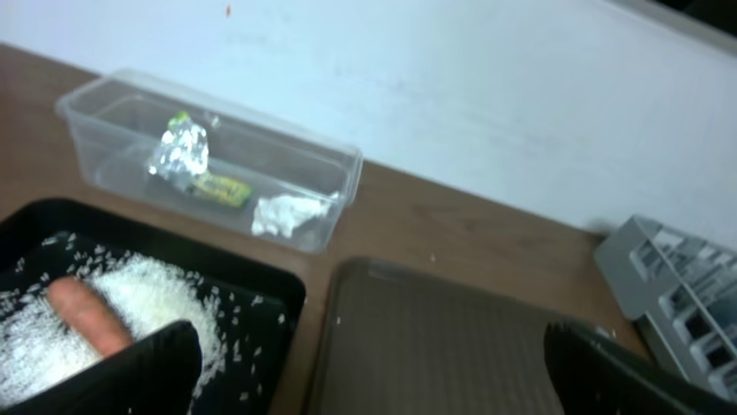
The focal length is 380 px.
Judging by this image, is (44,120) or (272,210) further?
(44,120)

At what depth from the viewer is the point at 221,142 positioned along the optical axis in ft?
1.728

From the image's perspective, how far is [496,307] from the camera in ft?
1.658

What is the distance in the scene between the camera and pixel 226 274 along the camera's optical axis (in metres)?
0.388

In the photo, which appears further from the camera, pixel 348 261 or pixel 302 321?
pixel 348 261

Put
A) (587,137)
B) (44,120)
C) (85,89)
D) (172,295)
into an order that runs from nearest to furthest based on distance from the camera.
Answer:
(172,295) < (85,89) < (44,120) < (587,137)

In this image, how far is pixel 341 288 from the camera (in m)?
0.442

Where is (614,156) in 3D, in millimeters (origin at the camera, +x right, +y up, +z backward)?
(432, 93, -660)

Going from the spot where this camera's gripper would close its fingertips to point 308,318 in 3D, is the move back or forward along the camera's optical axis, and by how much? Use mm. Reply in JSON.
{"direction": "forward", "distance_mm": 305}

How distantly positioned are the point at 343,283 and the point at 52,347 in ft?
0.891

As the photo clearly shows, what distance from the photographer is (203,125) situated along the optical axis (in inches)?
20.22

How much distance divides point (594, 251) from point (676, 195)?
190mm

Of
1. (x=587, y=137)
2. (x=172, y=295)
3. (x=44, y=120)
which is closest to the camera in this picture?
(x=172, y=295)

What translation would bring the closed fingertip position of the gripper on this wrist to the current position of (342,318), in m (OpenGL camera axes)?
(-0.030, -0.088, -0.317)

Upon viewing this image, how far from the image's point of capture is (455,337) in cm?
44.4

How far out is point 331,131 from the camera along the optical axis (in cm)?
66.0

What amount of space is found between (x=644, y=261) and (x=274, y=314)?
0.576 meters

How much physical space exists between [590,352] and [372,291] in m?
0.390

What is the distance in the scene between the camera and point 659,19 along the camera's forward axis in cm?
53.1

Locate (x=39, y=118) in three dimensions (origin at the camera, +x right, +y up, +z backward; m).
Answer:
(-0.438, 0.119, -0.489)

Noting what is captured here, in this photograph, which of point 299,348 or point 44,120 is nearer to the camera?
point 299,348

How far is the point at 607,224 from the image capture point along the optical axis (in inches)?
29.42

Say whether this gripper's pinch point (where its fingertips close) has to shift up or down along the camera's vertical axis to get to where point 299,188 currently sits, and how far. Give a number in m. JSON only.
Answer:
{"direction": "up", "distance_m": 0.055}

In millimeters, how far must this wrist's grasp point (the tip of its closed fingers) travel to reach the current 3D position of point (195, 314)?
318

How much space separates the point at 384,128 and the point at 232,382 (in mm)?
461

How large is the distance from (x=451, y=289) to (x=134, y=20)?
2.034ft

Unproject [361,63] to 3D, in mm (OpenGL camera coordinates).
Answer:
(-16, 227, -589)
